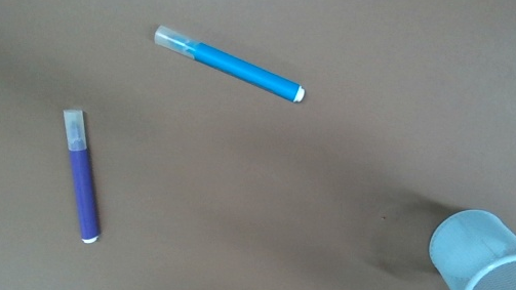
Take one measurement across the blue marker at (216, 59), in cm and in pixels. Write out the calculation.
Physical size: about 13.6 cm
Opposite edges: (155, 33), (303, 96)
Apparent size = sqrt((303 - 155)^2 + (96 - 33)^2) = 161 px
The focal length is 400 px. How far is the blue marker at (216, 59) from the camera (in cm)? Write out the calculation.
Distance = focal length * physical size / apparent size = 400 * 13.6 / 161 = 33.8 cm
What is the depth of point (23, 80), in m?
0.350
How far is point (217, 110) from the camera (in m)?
0.364
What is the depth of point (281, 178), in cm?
38.9
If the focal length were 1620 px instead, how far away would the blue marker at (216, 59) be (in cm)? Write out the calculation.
Distance = focal length * physical size / apparent size = 1620 * 13.6 / 161 = 136.8 cm
